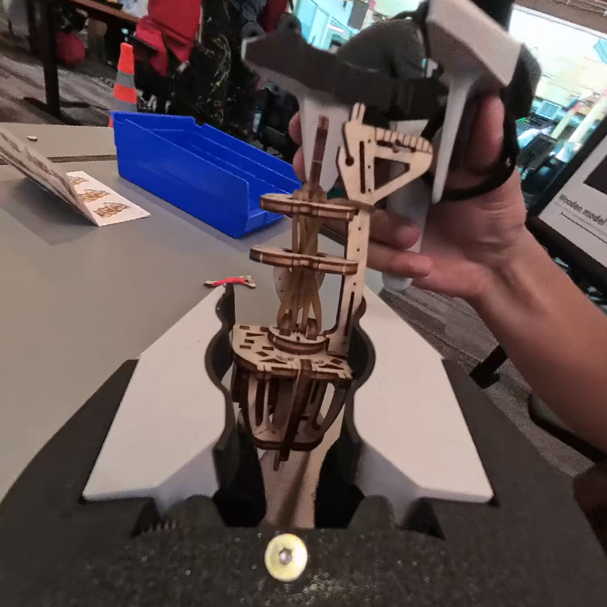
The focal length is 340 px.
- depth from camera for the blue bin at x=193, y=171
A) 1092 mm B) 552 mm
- B)
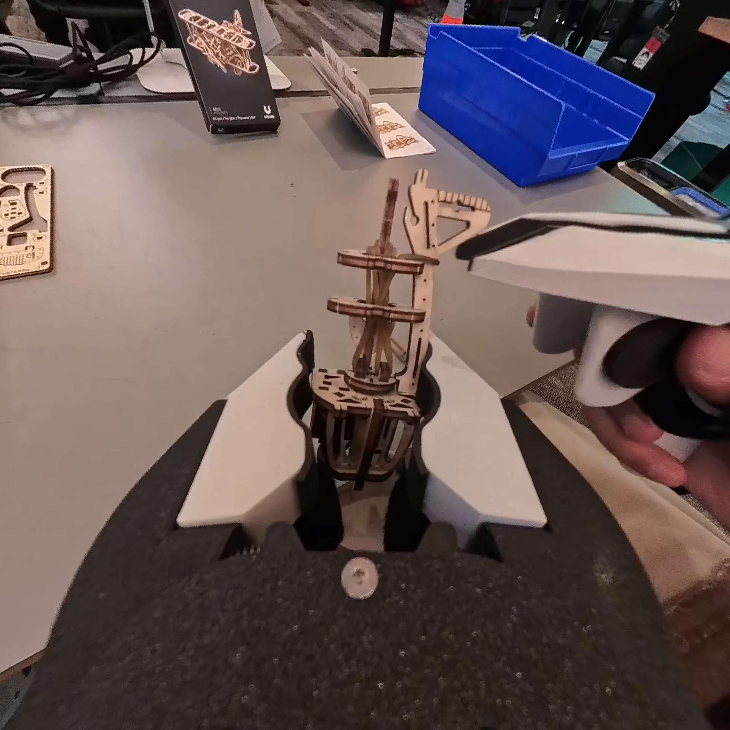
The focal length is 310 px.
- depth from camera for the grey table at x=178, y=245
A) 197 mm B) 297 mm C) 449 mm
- B)
